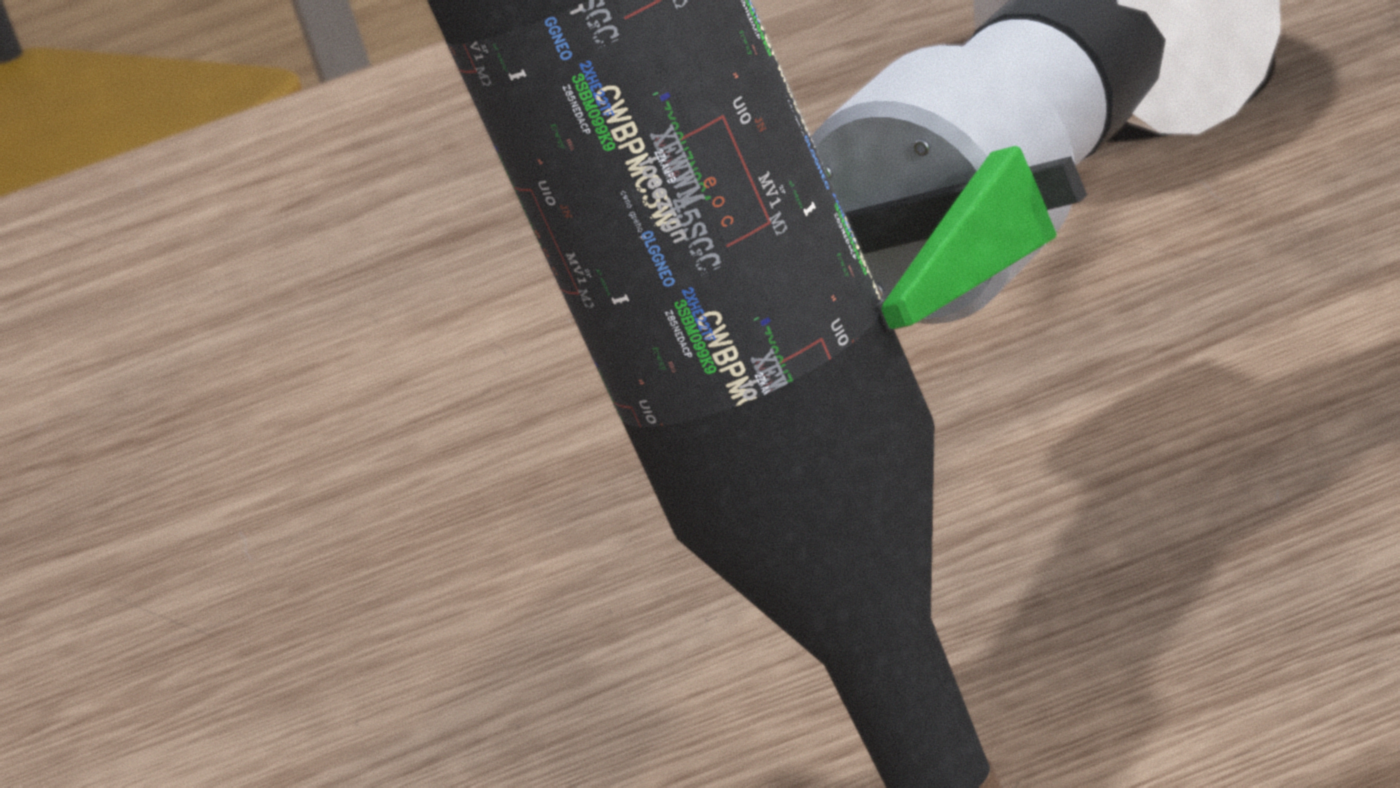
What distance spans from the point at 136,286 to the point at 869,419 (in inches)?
25.62

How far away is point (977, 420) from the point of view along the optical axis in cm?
117.2

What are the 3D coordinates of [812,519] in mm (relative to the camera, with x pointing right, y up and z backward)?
(29, -32, -886)

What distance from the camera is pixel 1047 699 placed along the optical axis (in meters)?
1.016

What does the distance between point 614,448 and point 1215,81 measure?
267 millimetres

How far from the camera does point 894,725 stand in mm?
927

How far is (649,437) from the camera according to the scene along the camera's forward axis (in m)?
0.894

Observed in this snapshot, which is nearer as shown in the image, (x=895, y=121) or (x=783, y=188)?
(x=783, y=188)

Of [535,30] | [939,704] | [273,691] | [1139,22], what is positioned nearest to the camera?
[535,30]

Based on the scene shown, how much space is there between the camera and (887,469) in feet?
2.921

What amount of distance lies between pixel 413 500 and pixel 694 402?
0.369 metres

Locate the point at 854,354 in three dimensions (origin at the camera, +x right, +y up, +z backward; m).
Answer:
(0.040, 0.010, -0.885)

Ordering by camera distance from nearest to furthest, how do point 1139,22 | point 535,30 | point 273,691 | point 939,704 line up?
point 535,30 → point 939,704 → point 1139,22 → point 273,691

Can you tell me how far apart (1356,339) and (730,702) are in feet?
0.835

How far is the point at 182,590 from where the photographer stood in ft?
4.004

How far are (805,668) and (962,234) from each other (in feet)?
0.660

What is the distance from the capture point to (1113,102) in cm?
103.9

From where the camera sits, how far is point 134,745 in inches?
44.71

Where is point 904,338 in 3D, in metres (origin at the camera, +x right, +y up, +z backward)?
(0.073, 0.020, -1.239)

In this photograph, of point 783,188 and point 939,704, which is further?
point 939,704

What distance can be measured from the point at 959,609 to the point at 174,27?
3668mm

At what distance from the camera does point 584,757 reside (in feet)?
3.464

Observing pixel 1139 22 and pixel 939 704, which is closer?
pixel 939 704
